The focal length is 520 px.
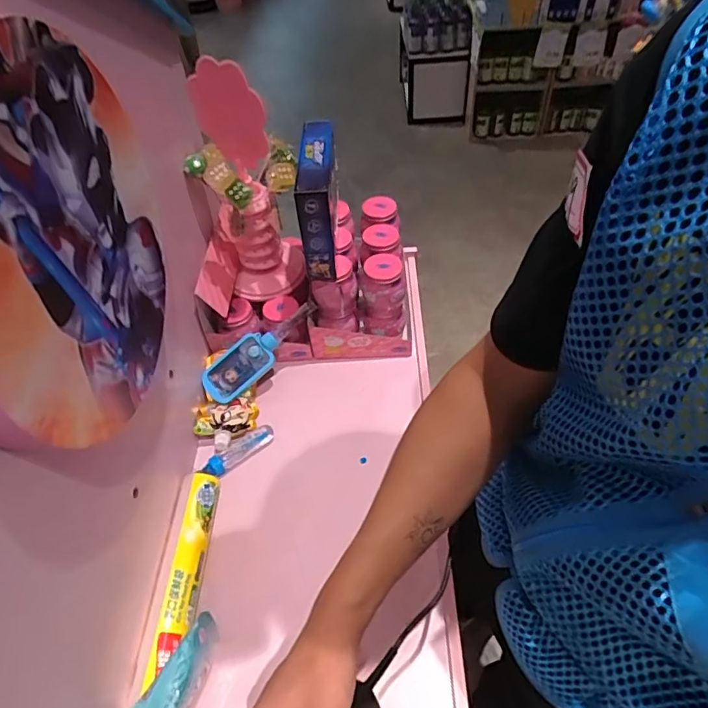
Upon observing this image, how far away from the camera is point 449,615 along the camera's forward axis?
1.837 ft

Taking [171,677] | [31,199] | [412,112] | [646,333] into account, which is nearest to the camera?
[646,333]

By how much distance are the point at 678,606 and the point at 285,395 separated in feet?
1.884

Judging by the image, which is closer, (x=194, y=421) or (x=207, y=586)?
(x=207, y=586)

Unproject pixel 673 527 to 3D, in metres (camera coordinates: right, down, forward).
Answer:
(0.192, 0.104, 0.310)

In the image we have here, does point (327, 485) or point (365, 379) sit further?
point (365, 379)

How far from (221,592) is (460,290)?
1.698 meters

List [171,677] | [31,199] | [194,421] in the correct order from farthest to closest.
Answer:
[194,421]
[171,677]
[31,199]

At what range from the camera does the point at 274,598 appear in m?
0.595

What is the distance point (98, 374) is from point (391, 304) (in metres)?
0.431

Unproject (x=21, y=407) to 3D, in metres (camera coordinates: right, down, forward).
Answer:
(-0.200, 0.032, 0.310)

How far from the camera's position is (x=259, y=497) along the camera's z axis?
0.672 m

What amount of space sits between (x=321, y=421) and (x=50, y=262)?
462 mm

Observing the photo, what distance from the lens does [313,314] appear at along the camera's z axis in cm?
78.5

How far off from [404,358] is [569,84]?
226.0cm

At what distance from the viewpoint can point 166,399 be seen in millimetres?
730

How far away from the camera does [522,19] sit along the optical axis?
86.06 inches

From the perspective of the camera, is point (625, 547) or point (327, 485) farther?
point (327, 485)

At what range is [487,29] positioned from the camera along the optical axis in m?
2.191

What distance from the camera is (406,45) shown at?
2.465 m

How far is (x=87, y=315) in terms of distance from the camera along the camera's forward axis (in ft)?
1.263

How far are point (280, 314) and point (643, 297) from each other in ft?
1.851

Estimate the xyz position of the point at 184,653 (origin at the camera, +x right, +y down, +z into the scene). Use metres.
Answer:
(-0.163, 0.288, 0.497)
